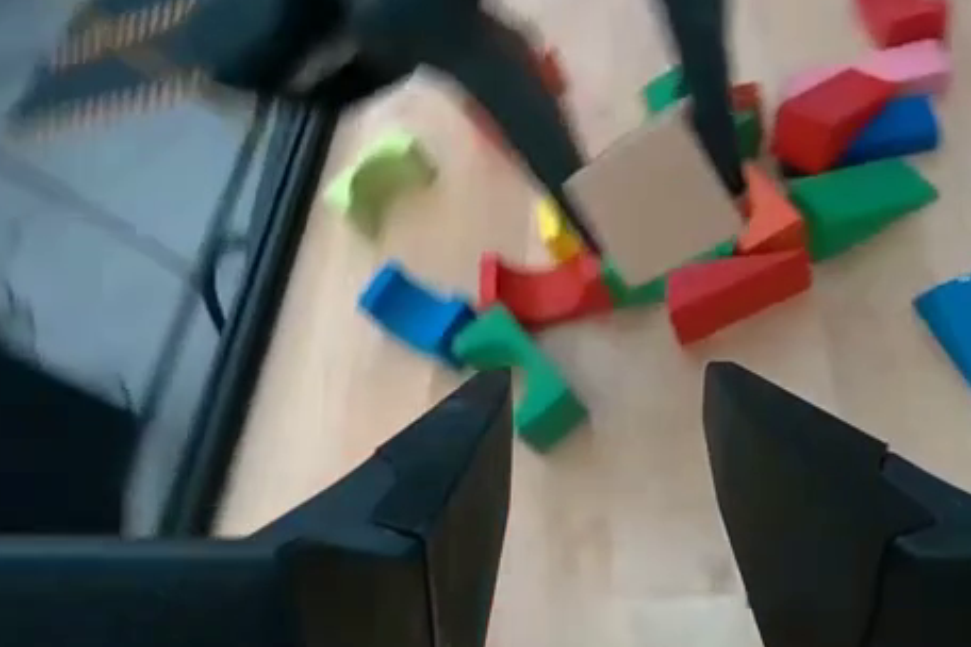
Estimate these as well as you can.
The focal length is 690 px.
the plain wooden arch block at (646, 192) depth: 0.152 m
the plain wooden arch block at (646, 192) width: 0.029 m
